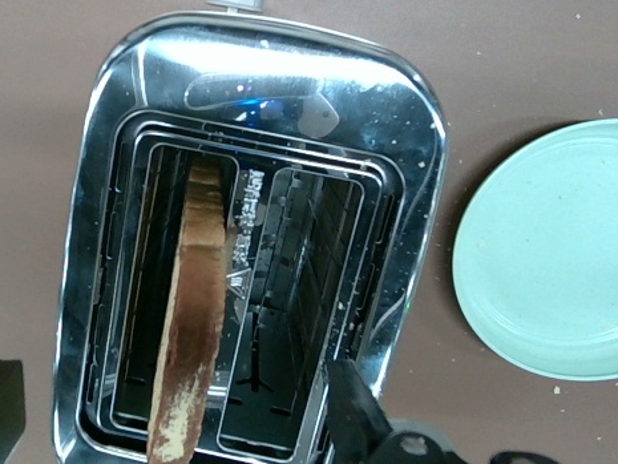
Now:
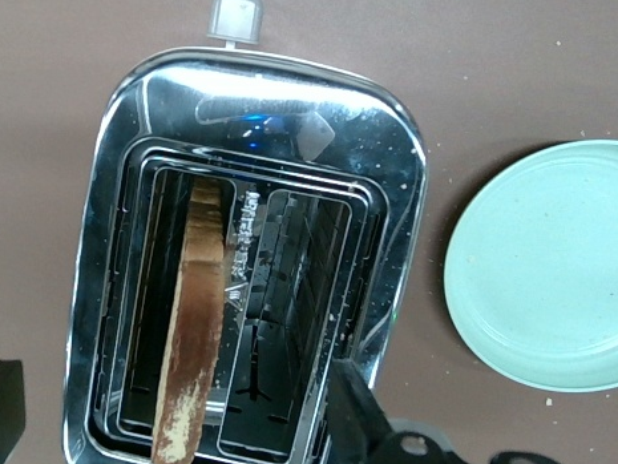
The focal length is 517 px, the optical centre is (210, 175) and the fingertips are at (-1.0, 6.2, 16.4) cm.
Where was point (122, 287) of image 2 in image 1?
[115, 273]
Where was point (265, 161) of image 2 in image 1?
[270, 137]
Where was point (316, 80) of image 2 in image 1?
[328, 47]
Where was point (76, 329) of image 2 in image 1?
[66, 316]
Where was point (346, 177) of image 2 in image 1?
[358, 154]
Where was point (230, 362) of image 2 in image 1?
[231, 353]
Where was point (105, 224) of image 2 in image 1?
[96, 205]
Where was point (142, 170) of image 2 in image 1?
[136, 147]
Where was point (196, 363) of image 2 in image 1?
[195, 356]
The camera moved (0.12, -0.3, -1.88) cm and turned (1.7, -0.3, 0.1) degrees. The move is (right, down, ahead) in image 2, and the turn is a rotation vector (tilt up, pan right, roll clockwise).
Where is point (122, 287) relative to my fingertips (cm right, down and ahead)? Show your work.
Match in image 1: (115, 273)
Lens distortion: small
Without the rotation = (115, 273) rotated by (-1.7, 0.3, -0.1) degrees = (117, 289)
Disparity in x = 117 - 122 = -5 px, too small to triangulate
Estimated depth ≈ 24.3 cm
Right of the camera = (x - centre x) * depth / focal length = (122 - 210) * 24.3 / 517 = -4.1 cm
Down from the camera = (y - centre y) * depth / focal length = (287 - 175) * 24.3 / 517 = 5.3 cm
From the fingertips = (right, down, depth) - fingertips = (-4.1, 5.3, 24.3) - (-1.0, 6.2, 16.4) = (-3.1, -0.9, 7.9) cm
Would the fingertips close on that exact spot? no
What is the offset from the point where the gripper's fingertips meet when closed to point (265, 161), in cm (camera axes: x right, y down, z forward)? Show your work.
Match in image 1: (270, 137)
Lens distortion: small
Without the rotation = (270, 137) rotated by (-1.7, 0.3, -0.1) degrees = (273, 152)
Disparity in y = 152 - 161 = -9 px, too small to triangulate
Estimated depth ≈ 22.3 cm
Right of the camera = (x - centre x) * depth / focal length = (265 - 210) * 22.3 / 517 = 2.4 cm
Down from the camera = (y - centre y) * depth / focal length = (161 - 175) * 22.3 / 517 = -0.6 cm
From the fingertips = (right, down, depth) - fingertips = (2.4, -0.6, 22.3) - (-1.0, 6.2, 16.4) = (3.4, -6.8, 5.9) cm
Would the fingertips close on that exact spot? no
